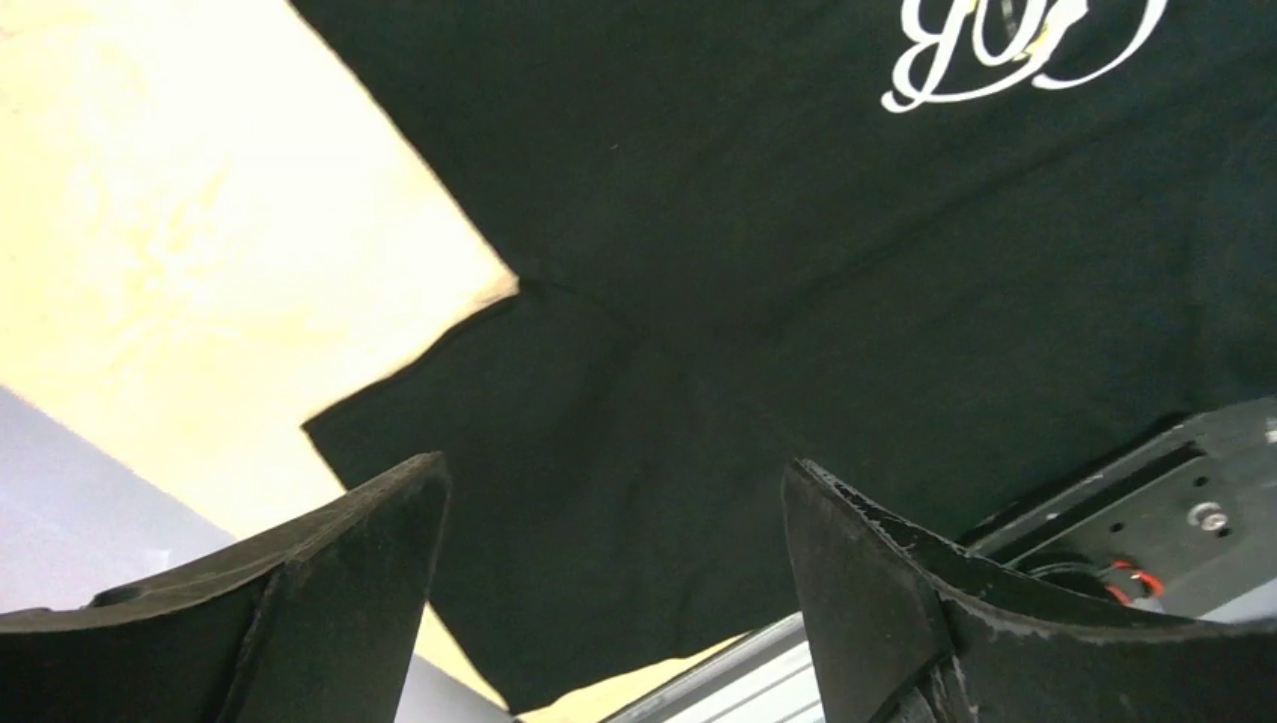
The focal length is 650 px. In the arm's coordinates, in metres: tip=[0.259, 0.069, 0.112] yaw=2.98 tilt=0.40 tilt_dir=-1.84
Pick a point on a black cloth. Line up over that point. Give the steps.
Black cloth: pixel (916, 294)
Going straight down, the gripper lands at: (612, 317)
Gap right in the picture ≈ 0.112 m
Gap up in the picture ≈ 0.007 m
Picture right, in the arm's axes = (cos(yaw), sin(yaw)) = (cos(2.98), sin(2.98)) = (-0.987, 0.161)
Picture up, in the arm's axes = (-sin(yaw), cos(yaw)) = (-0.161, -0.987)
Move = gap right · picture right + gap up · picture up = 0.112 · (-0.987, 0.161) + 0.007 · (-0.161, -0.987) = (-0.112, 0.011) m
Target = tip + move = (0.259, 0.069) + (-0.112, 0.011) = (0.147, 0.080) m
Distance to move = √((-0.112)² + 0.011²) = 0.113 m
Lined up before the move (within 0.02 m)? 0.113 ≥ 0.02, so no
